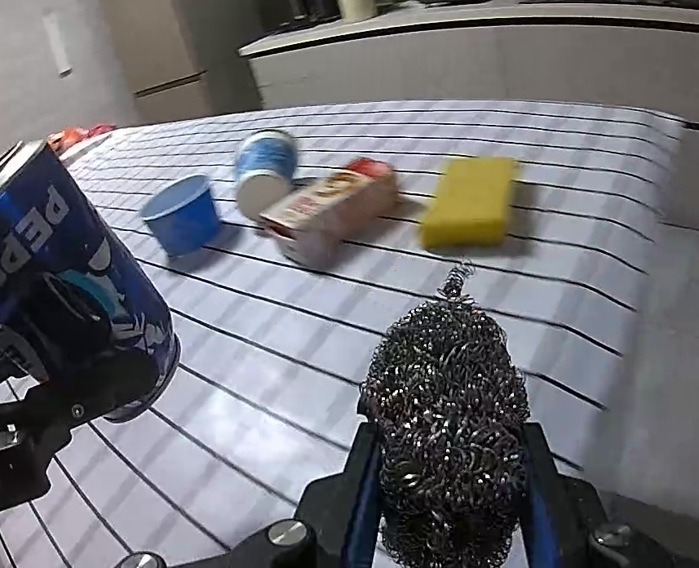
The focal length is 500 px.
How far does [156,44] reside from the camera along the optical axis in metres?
2.237

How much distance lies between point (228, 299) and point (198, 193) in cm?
13.0

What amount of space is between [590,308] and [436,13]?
1649 millimetres

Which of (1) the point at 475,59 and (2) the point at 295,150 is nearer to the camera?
(2) the point at 295,150

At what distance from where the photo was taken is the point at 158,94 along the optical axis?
2493 mm

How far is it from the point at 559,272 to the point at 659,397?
1039 millimetres

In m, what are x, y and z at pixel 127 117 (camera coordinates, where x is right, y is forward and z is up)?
(-1.389, 2.744, 1.003)

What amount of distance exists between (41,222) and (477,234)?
0.880 feet

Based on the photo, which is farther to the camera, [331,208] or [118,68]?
[118,68]

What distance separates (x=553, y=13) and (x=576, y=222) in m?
1.368

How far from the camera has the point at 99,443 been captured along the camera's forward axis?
0.298 metres

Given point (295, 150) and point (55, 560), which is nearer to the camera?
point (55, 560)

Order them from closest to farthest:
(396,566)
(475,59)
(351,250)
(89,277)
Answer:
(89,277), (396,566), (351,250), (475,59)

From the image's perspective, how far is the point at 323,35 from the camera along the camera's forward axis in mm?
1899

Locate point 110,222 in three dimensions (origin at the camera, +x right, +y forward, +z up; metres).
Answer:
(-0.330, 0.628, 0.085)

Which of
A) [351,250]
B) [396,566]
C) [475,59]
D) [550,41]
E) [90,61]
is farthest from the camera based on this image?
[90,61]

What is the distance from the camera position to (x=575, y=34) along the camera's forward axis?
131.5 cm

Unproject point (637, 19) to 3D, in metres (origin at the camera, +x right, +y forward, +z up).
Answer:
(0.809, 1.161, 0.814)

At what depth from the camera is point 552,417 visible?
0.220 m

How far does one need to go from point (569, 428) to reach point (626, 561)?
0.557ft

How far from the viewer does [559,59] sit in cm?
140.4

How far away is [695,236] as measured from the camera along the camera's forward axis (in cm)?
145.2

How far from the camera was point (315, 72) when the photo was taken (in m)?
2.067
